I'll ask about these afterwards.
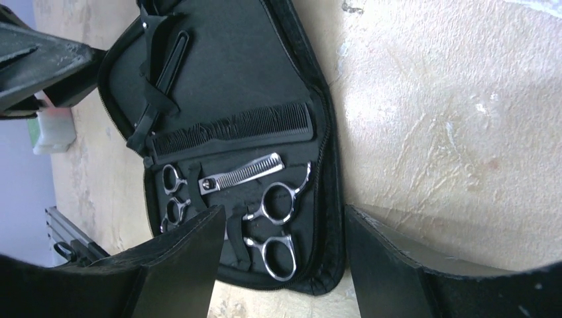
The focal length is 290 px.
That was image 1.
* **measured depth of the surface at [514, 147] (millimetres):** 104
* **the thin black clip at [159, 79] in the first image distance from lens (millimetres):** 218
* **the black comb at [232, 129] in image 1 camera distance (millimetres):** 191
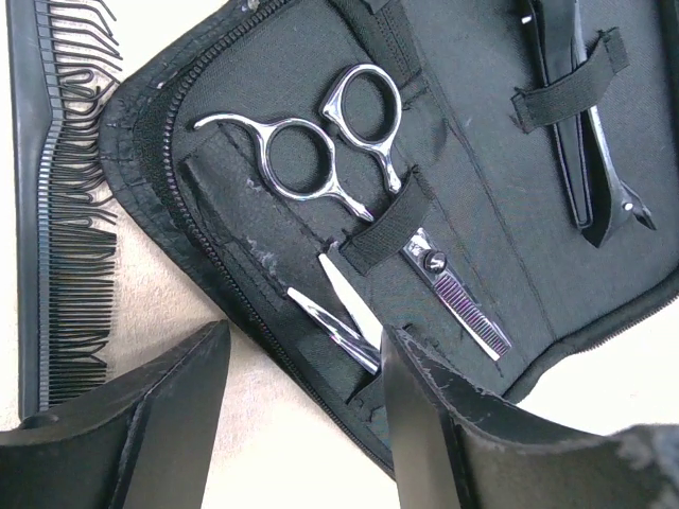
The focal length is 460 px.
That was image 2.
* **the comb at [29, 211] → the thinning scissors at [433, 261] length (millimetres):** 133
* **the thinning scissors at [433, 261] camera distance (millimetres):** 177
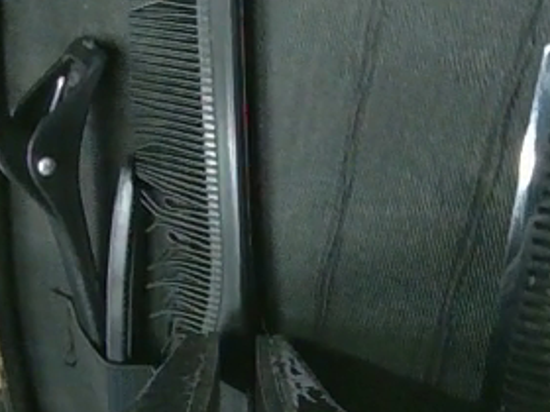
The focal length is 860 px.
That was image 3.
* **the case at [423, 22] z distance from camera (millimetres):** 110
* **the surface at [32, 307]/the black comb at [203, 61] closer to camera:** black comb at [203, 61]
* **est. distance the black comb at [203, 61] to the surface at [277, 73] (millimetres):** 14
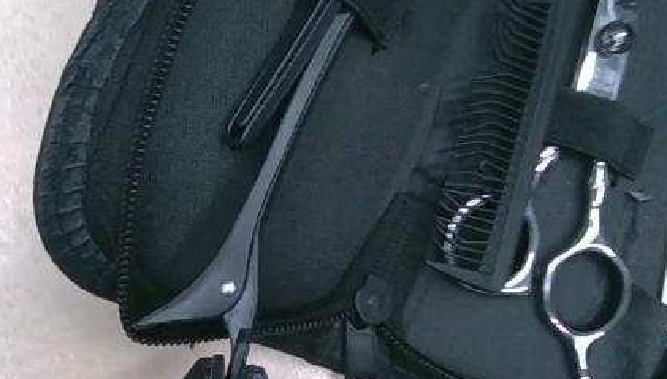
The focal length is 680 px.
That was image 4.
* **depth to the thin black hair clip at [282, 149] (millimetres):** 146
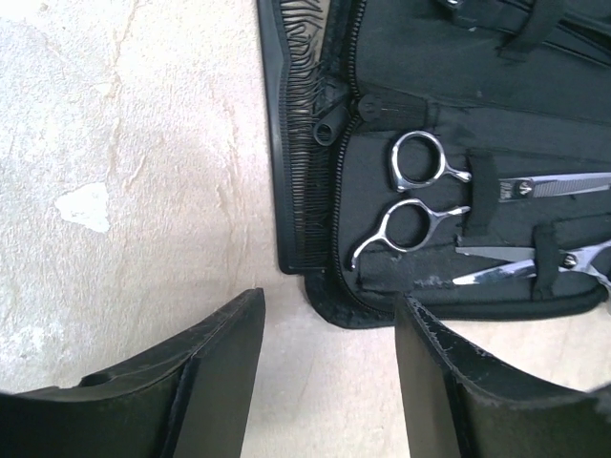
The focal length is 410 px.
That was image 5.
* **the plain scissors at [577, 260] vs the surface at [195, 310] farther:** plain scissors at [577, 260]
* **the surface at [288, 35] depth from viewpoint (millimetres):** 154
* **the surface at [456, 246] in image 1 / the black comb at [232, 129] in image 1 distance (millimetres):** 141
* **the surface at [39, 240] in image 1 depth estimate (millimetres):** 623
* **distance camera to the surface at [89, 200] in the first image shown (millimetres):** 447
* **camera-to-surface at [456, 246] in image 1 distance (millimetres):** 121
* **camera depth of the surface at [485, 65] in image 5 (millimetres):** 176
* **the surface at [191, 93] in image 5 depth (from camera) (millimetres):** 157
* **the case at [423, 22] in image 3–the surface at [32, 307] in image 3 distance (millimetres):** 126
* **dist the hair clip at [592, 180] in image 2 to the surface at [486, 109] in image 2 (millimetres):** 56
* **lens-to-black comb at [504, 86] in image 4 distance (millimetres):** 173
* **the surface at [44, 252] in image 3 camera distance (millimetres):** 187
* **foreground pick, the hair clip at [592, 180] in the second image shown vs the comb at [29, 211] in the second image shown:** comb
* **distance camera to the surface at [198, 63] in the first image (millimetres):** 198
